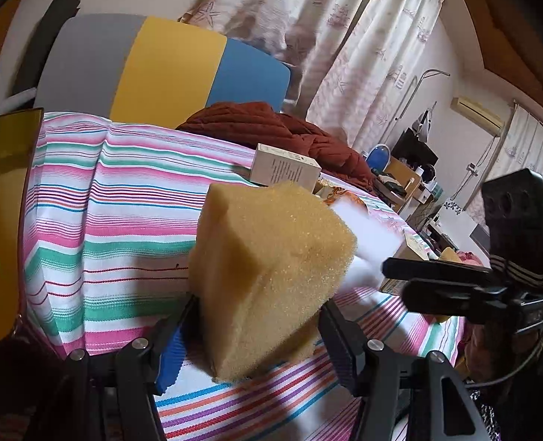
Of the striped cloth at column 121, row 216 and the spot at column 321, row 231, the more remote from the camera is the striped cloth at column 121, row 216.
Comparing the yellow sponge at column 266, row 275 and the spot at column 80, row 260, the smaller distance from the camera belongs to the yellow sponge at column 266, row 275.
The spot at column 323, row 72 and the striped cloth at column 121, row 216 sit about fifty-one inches from each other.
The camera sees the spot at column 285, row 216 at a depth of four inches.
